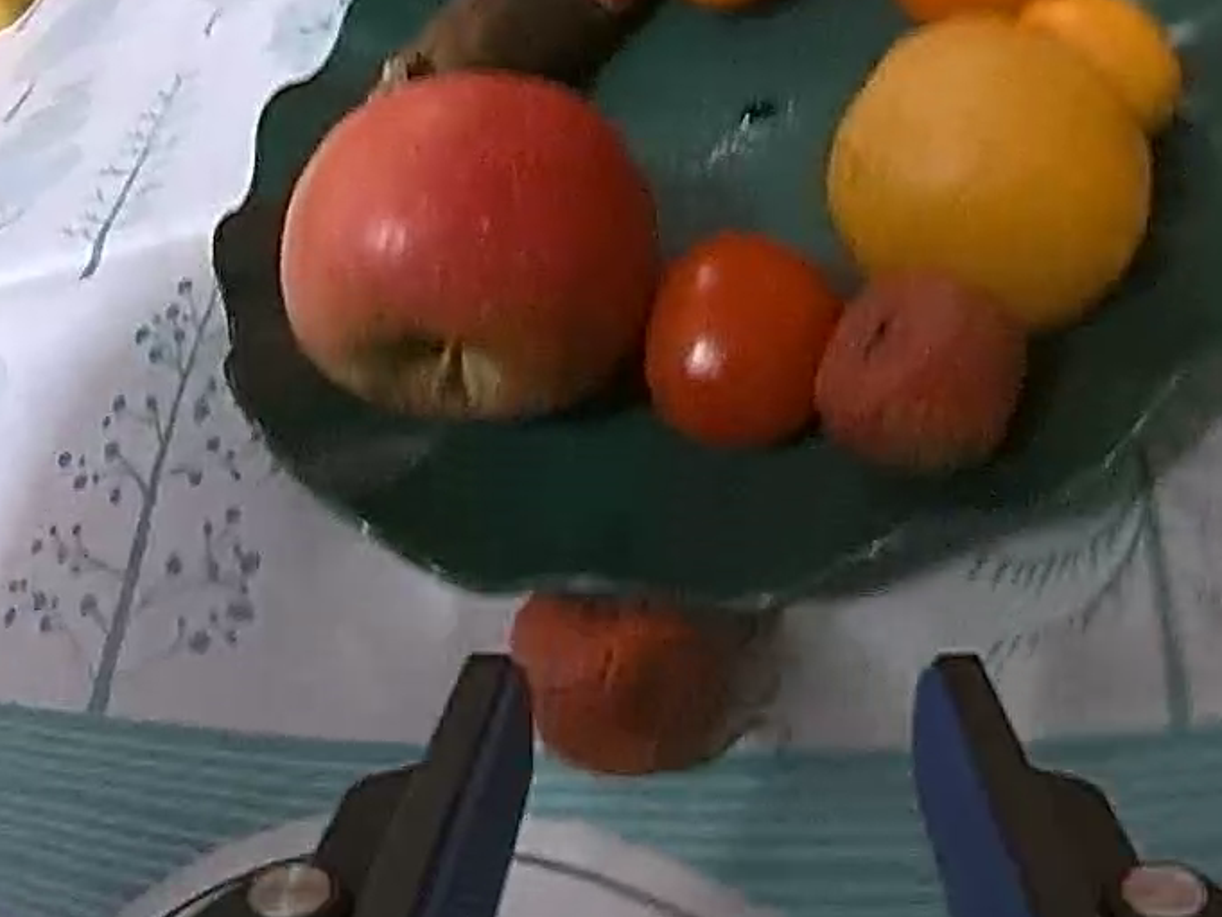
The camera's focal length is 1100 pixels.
Reading the objects left to right like words in a sentence, does the red apple located at (467, 241) come before or after the tomato located at (740, 340)? before
If you sort the large yellow citrus located at (987, 169) and the tomato located at (740, 340) by negative x ascending, which is at index 0, the tomato located at (740, 340) or the large yellow citrus located at (987, 169)? the large yellow citrus
If the arms must not cross, with one working from the image's left and the other from its right, which object goes to the right arm, the red apple located at (467, 241) or the large yellow citrus located at (987, 169)? the large yellow citrus
Should someone behind the camera, looking the same way, grab the wrinkled red fruit located at (919, 370) with their right or left hand to avoid reaching across their body? right
Would a positive result for the width of the red apple located at (467, 241) minus the width of the wrinkled red fruit located at (919, 370) indicate a calculation mistake? no
